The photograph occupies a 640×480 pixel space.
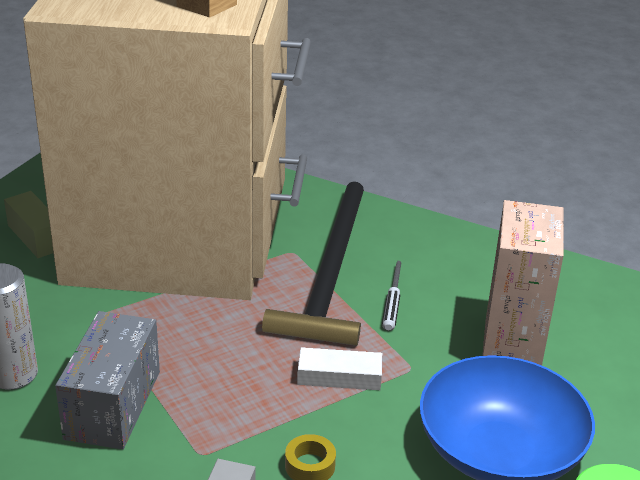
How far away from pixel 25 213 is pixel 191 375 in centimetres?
34.6

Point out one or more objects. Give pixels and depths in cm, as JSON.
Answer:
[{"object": "hammer", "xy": [324, 286], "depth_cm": 128.2}]

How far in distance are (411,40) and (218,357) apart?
9.022 ft

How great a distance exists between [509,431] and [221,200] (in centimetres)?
40.5

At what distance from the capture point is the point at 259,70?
1150 millimetres

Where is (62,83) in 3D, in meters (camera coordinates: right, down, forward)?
(-0.275, -0.167, 1.153)

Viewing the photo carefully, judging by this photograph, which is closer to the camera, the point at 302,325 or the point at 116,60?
the point at 116,60

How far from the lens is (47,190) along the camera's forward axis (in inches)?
48.53

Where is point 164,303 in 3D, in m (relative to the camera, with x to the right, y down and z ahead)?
(-0.185, 0.076, 1.286)

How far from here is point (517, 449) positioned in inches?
43.33

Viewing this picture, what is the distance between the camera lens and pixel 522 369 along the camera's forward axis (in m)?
1.148

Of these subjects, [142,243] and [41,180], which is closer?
[142,243]

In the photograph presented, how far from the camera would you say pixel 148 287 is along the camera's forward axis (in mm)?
1299

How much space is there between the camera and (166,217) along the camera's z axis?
1.239 m

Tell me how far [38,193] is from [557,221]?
71.9cm

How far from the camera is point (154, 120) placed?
1169 mm

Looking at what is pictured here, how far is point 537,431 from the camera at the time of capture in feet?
3.680

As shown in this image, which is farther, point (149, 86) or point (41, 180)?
point (41, 180)
